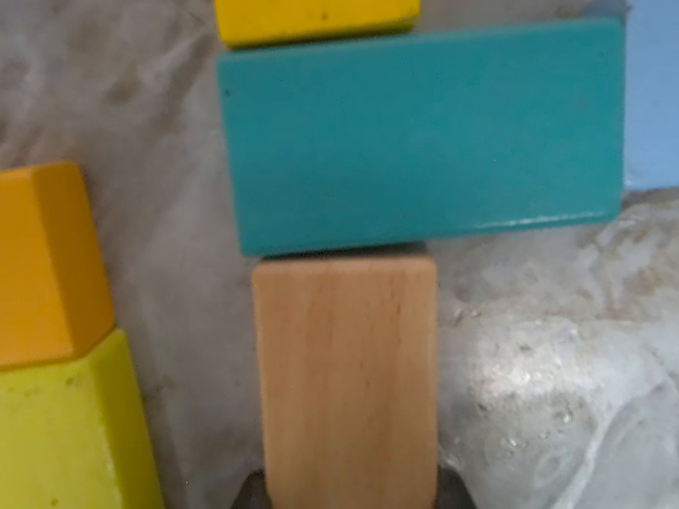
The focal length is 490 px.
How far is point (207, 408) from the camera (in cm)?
9.7
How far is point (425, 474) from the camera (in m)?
0.083
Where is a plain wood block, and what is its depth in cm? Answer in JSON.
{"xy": [346, 313], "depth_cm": 7.8}
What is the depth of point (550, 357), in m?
0.097
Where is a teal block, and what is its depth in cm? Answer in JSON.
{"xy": [395, 140], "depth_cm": 7.4}
